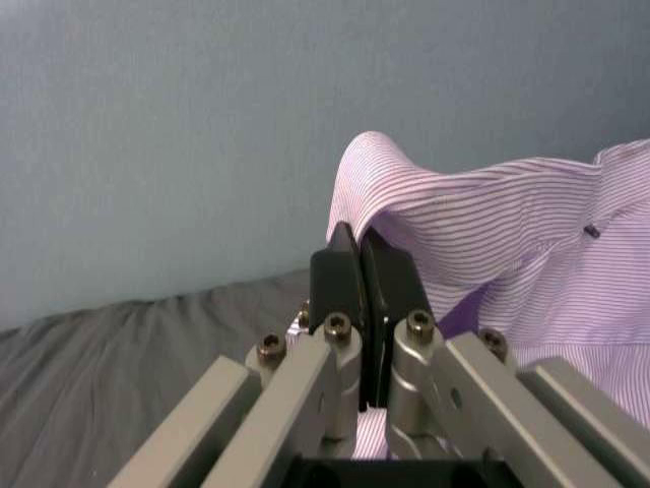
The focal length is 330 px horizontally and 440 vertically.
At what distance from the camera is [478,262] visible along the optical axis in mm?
149

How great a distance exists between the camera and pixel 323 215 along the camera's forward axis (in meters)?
0.480

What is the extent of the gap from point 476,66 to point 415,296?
1.090 ft

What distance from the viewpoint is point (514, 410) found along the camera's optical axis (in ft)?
0.209

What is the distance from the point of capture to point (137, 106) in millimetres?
411

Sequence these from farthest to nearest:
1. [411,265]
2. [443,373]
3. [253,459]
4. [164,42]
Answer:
[164,42] → [411,265] → [443,373] → [253,459]

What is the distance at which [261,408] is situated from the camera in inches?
2.64

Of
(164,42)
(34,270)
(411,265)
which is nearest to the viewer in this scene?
(411,265)

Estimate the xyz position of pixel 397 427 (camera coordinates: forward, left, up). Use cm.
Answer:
(9.9, -2.2, -4.1)

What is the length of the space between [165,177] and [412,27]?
349 millimetres

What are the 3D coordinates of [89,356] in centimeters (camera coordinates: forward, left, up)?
(50.5, 35.5, -12.7)

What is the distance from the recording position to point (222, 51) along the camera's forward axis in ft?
1.219

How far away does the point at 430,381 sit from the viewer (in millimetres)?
89

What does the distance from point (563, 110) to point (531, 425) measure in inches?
16.62

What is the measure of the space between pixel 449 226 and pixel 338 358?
7.4 cm

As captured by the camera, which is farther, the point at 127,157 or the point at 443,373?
the point at 127,157

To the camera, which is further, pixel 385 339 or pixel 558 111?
pixel 558 111

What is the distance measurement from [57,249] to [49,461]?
257mm

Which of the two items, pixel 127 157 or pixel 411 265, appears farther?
pixel 127 157

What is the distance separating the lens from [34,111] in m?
0.423

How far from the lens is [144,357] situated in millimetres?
472

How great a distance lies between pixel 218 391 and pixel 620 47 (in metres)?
0.462

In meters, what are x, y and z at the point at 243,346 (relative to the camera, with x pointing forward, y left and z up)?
(0.430, 0.102, -0.097)
